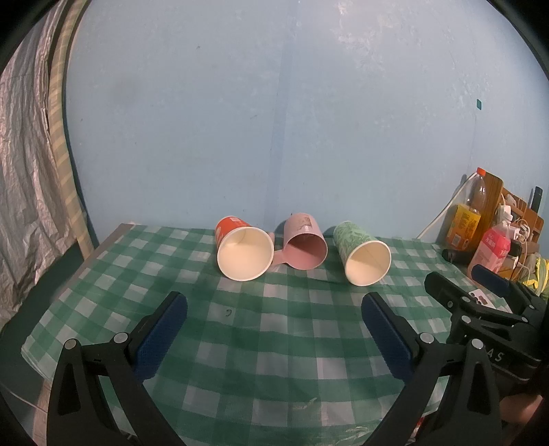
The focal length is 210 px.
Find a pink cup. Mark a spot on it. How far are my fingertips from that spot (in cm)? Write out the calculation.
Where the fingertips would meet: pixel (272, 286), depth ≈ 13.1 cm
Pink cup: pixel (304, 249), depth ≈ 38.6 cm
Forward = object depth - fingertip depth = 38.6 - 13.1 = 25.5 cm
Right of the fingertips ≈ 5.8 cm
Down from the fingertips ≈ -0.1 cm
Straight-line distance = sqrt(forward^2 + right^2 + down^2) = sqrt(25.5^2 + 5.8^2 + (-0.1)^2) = 26.2 cm
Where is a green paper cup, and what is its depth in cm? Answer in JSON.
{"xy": [364, 256], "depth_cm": 37.9}
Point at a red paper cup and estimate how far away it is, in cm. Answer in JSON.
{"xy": [250, 259], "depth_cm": 34.8}
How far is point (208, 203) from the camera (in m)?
0.427
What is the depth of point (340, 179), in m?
0.416
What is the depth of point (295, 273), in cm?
35.1
